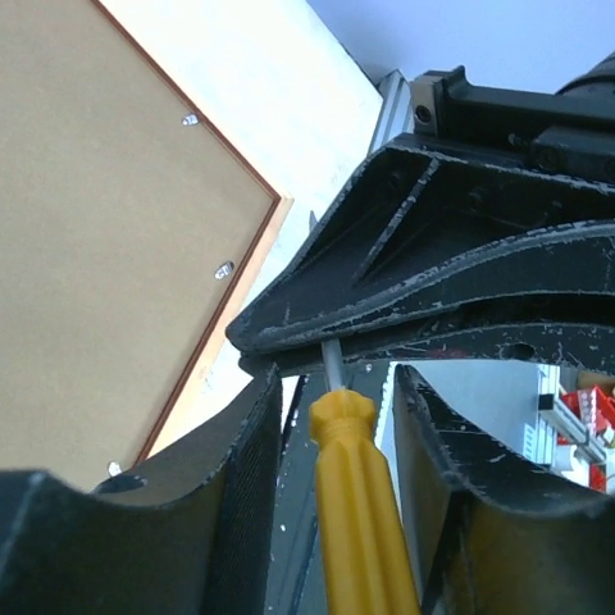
lateral delta fingertips to the yellow-handled screwdriver at column 358, row 501
[cm] Return JSON. Use signs: + is left. -> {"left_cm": -0.4}
